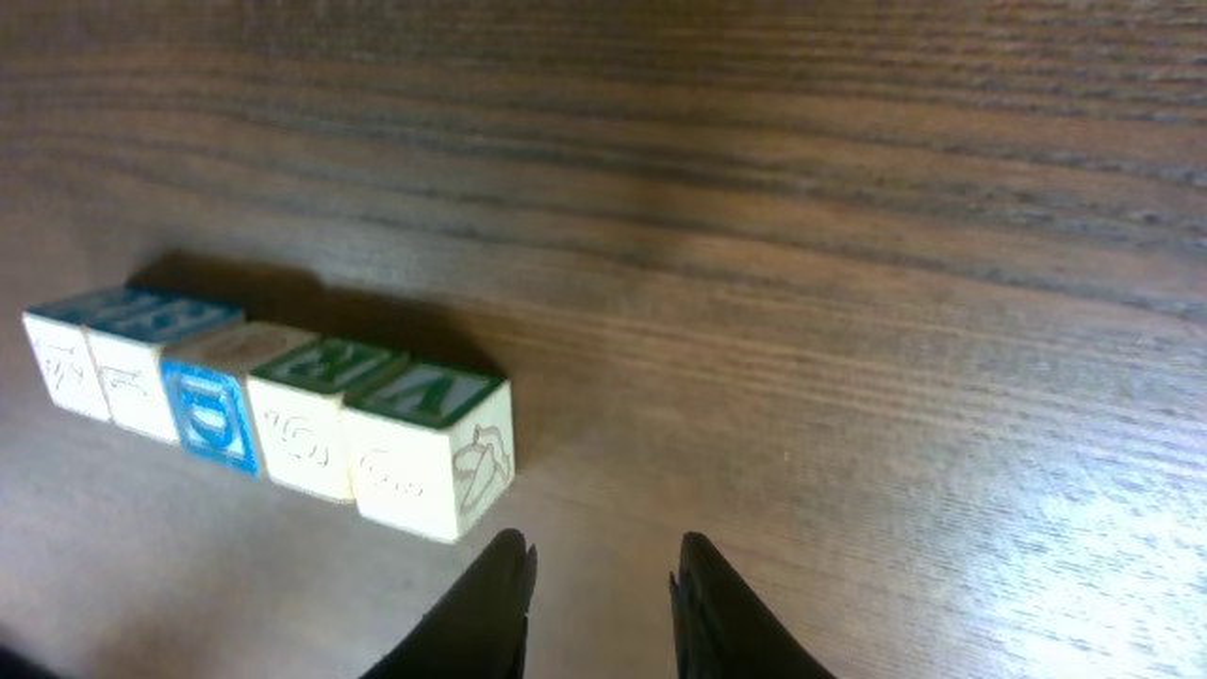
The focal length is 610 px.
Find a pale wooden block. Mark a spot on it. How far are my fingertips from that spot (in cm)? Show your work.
Where the fingertips would meet: at (597, 562), depth ≈ 9.5 cm
Pale wooden block: at (298, 387), depth ≈ 14.7 cm
Forward = object depth - fingertip depth = 14.7 - 9.5 = 5.2 cm
Right of the fingertips ≈ -7.2 cm
Down from the fingertips ≈ -2.3 cm
Distance = √(forward² + right² + down²) = √(5.2² + (-7.2)² + (-2.3)²) = 9.2 cm
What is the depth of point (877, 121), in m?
0.11
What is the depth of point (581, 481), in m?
0.16
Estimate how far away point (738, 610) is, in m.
0.07
